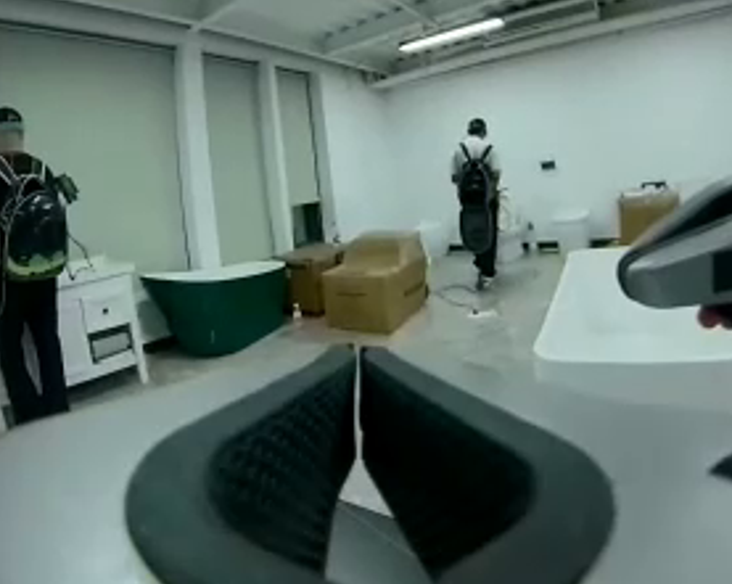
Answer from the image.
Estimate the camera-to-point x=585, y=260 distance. ~2.4 m.
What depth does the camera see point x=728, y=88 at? ~3.4 m.
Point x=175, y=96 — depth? ~3.2 m.
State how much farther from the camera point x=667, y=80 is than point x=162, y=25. ~0.9 m.
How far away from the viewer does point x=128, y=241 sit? ~3.1 m.
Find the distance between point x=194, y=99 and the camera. ~3.2 m.
